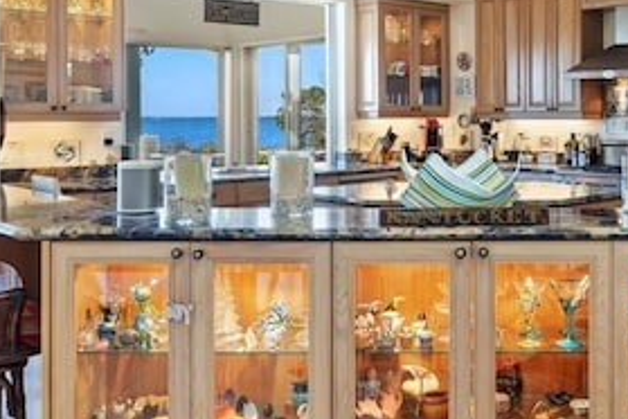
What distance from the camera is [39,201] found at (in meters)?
3.34

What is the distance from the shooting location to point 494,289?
87.0 inches

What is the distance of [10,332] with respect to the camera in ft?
9.07

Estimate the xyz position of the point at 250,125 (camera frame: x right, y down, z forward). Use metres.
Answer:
(-0.53, -0.75, 7.40)

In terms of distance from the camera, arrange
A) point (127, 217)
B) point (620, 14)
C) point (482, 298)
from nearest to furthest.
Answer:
point (482, 298)
point (127, 217)
point (620, 14)

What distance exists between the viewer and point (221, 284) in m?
2.41

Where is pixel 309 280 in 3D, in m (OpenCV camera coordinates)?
(0.00, 0.19, 2.31)

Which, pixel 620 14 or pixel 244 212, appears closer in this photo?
pixel 244 212

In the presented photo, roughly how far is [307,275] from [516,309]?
58 centimetres

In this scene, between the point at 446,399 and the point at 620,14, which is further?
the point at 620,14

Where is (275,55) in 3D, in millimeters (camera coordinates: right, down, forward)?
(-324, -1349, 7287)

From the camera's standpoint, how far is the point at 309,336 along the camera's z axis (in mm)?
2331

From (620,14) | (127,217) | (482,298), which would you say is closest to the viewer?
(482,298)

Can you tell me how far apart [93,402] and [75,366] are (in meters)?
0.12

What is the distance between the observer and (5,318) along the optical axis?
275 cm

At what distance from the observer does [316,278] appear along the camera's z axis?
2297mm

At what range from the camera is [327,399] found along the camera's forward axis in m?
2.33

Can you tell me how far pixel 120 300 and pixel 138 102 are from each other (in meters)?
4.40

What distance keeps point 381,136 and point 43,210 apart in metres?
4.70

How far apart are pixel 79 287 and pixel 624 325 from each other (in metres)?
1.48

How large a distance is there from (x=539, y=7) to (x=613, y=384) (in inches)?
201

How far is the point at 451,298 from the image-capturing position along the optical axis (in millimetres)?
2232

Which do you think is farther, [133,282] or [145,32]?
[145,32]
